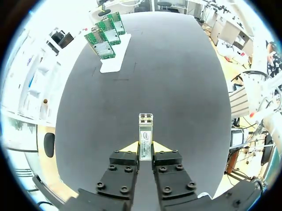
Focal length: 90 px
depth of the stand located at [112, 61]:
27.6 cm.
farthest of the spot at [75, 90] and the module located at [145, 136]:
The spot at [75, 90].
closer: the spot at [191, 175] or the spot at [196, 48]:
The spot at [191, 175].
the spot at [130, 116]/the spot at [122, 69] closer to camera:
The spot at [130, 116].
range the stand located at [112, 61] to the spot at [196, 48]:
32.9 cm.
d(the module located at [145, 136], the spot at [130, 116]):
13.9 cm.
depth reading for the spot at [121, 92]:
25.8 cm.
